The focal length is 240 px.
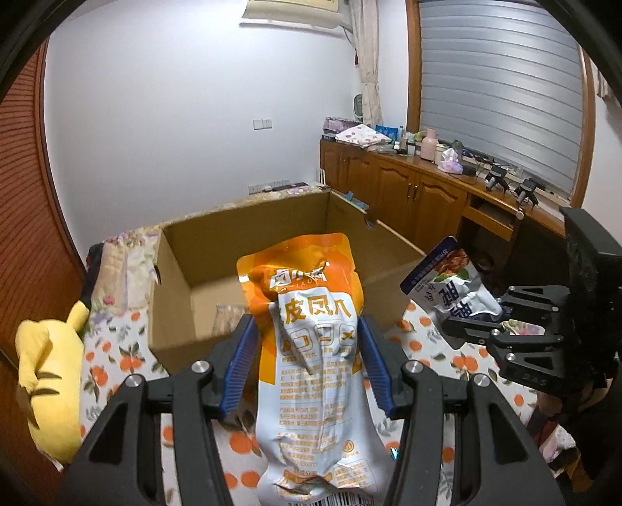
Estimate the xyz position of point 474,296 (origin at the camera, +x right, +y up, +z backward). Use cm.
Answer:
(14.1, -3.3, -16.7)

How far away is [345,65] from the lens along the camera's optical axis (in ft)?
5.896

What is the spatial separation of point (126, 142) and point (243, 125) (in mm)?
1010

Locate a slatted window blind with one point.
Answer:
[501,85]

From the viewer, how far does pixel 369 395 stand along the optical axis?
0.242 metres

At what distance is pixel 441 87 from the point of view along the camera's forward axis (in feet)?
4.210

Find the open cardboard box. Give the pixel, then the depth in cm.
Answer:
(248, 225), 38.8 cm

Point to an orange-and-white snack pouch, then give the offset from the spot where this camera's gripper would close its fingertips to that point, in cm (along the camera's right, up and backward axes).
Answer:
[312, 350], offset (0.2, -0.6, 2.9)

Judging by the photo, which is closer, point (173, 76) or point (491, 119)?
point (491, 119)

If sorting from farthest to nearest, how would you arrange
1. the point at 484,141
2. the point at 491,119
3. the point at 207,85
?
the point at 207,85, the point at 484,141, the point at 491,119

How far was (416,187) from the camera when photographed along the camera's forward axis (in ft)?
4.575

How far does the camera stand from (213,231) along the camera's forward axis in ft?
1.189

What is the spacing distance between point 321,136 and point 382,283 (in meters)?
2.268

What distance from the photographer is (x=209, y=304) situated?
0.357 meters

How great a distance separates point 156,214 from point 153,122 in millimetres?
793

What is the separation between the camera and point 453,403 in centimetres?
6.1

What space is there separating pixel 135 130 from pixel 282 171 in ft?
4.613

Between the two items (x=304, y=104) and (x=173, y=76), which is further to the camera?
(x=304, y=104)

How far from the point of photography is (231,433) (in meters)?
0.198

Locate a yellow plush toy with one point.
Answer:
(51, 374)

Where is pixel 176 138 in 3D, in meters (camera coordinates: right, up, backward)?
(-1.057, 0.950, -1.515)
